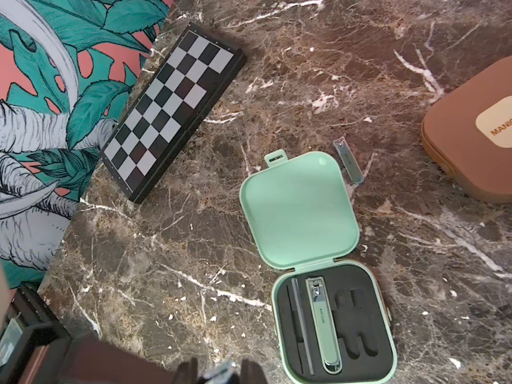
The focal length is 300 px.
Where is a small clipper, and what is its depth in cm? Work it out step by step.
Pixel: (349, 160)
Edge pixels: (338, 139), (360, 184)
Apparent size = sqrt((360 - 338)^2 + (184 - 139)^2) = 50 px
Physical size ≈ 5.7 cm
Depth = focal length * physical size / apparent size = 300 * 5.7 / 50 = 34.2 cm
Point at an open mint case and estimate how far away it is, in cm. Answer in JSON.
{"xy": [301, 209], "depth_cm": 31.6}
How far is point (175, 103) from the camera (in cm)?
49.2
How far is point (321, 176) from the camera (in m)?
0.296
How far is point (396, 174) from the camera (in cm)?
32.3
